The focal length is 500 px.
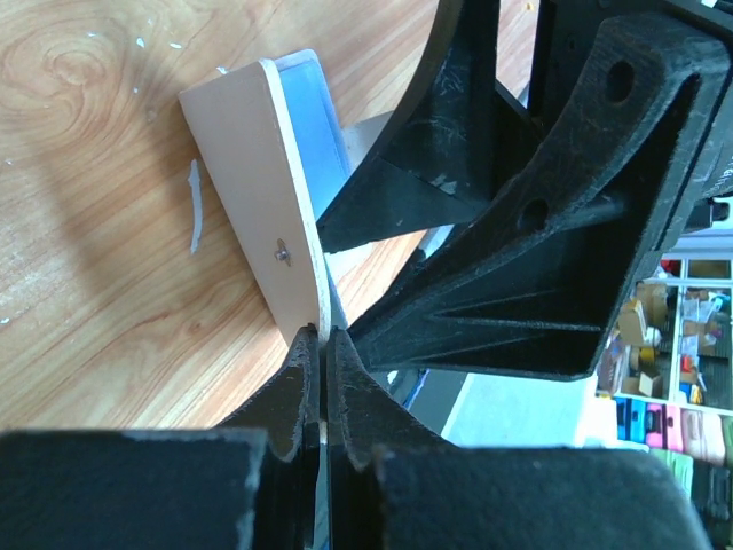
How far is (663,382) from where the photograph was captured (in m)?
4.176

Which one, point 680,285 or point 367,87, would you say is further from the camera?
point 680,285

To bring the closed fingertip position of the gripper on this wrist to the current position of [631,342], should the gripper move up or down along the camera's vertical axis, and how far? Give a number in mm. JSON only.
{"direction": "down", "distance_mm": 547}

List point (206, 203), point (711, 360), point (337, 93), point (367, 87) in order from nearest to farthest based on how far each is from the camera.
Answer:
point (206, 203), point (337, 93), point (367, 87), point (711, 360)

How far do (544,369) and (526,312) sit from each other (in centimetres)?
2.3

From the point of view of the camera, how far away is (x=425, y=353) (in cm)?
16.0

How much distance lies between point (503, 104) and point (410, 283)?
0.263ft

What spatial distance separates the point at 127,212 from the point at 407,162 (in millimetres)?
101

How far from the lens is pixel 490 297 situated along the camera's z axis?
0.480 feet

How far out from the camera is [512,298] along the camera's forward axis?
149 millimetres

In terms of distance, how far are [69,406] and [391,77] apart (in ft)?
0.785

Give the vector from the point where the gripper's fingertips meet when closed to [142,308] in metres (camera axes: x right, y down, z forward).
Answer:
(-0.062, -0.008, 0.012)

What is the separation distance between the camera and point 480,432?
1.396 feet

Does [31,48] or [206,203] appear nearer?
[31,48]

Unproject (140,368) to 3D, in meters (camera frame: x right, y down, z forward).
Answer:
(-0.076, 0.031, 0.160)

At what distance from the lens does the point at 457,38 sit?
162 millimetres

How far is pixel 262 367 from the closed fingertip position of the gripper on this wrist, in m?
0.071

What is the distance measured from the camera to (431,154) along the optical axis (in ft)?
0.618

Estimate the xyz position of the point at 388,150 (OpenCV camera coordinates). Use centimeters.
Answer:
(0.8, -4.5, 18.3)

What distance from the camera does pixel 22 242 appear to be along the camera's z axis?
12.9 centimetres

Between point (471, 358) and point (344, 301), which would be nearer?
point (471, 358)

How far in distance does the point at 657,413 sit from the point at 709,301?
1.183m

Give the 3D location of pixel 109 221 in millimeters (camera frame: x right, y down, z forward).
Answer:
(-81, -17, 150)

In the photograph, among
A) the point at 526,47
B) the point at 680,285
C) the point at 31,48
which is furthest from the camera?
the point at 680,285

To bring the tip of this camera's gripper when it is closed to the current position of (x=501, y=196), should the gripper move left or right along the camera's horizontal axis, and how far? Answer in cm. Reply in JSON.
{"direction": "right", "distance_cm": 4.7}

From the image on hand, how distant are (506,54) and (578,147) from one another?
39.8cm

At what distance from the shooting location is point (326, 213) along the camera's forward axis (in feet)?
0.645
